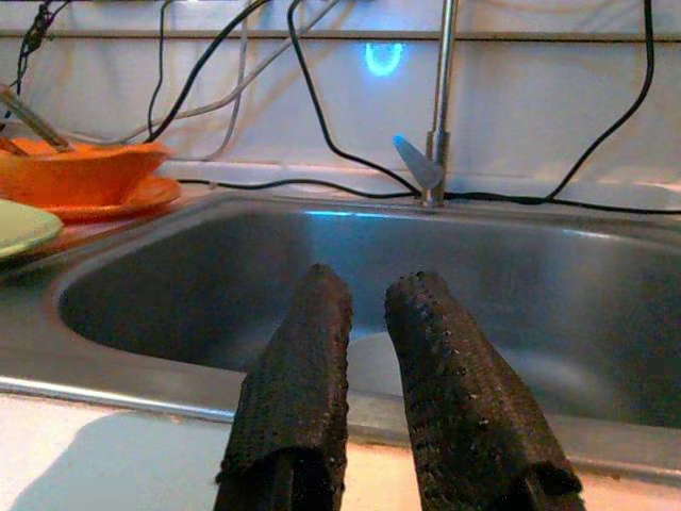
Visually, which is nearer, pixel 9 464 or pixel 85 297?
pixel 9 464

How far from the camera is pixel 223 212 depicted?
460 millimetres

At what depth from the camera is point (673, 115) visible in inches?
19.37

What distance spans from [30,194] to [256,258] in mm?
213

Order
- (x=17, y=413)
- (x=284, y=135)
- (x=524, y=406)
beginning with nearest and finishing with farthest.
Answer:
1. (x=524, y=406)
2. (x=17, y=413)
3. (x=284, y=135)

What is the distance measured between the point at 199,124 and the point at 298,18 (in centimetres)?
19.3

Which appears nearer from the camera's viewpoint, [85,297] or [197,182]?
[85,297]

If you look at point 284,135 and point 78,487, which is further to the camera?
point 284,135

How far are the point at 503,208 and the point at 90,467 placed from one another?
19.09 inches

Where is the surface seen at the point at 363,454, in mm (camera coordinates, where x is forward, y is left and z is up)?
(127, -7, -62)

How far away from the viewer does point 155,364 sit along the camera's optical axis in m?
0.169

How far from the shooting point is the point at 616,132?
1.664 feet

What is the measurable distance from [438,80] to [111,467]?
463 mm

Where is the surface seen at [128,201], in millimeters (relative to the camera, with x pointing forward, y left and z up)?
(411, 207, 46)

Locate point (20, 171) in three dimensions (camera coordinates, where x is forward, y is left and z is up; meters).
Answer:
(0.338, 0.256, 0.062)

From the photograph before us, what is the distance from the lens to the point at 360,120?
54.5 cm

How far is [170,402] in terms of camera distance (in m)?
0.146

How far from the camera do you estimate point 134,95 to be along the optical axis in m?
0.583

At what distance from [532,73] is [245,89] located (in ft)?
1.166

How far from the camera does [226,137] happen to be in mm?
580

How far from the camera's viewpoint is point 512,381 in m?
0.067

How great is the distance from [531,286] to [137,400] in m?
0.419

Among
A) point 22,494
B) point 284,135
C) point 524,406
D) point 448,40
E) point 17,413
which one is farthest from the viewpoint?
point 284,135
